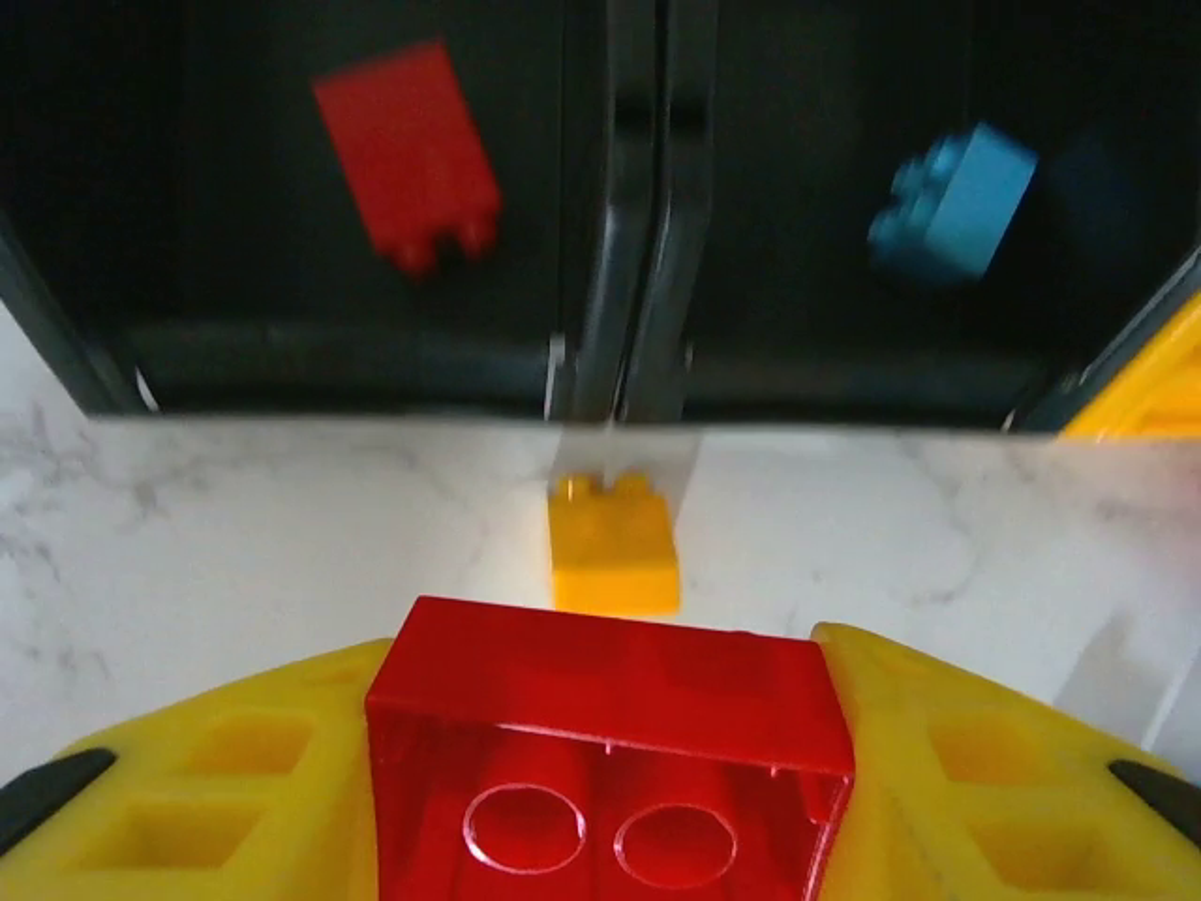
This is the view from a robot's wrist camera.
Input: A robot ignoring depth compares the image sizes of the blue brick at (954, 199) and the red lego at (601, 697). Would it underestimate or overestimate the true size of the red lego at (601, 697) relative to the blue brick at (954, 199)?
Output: Overestimate.
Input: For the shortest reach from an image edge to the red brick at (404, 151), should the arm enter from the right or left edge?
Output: Left.
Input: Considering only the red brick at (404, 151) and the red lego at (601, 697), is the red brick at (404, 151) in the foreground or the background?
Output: The background.
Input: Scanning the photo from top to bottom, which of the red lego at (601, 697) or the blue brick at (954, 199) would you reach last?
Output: The red lego.
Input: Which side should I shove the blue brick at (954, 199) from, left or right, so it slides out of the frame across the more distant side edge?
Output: Right.
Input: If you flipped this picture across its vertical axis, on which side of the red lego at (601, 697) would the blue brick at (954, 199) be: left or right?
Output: Left.
